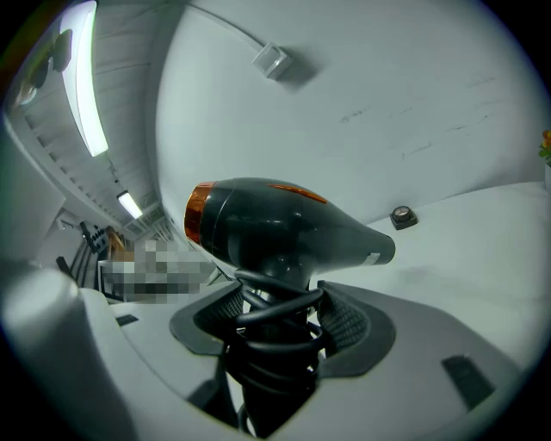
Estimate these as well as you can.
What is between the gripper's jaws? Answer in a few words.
A hair dryer wrapped in its cord.
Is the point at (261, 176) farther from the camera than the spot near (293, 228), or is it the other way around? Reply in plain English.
I'd go with the point at (261, 176).
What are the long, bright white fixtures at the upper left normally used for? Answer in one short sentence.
They are normally used to light up a room.
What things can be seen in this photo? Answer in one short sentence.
There is a dark hair dryer with a coiled black cord, the gripper's jaws, a small dark object on a white surface, a small white box on the wall with a cable, part of a plant and long ceiling lights.
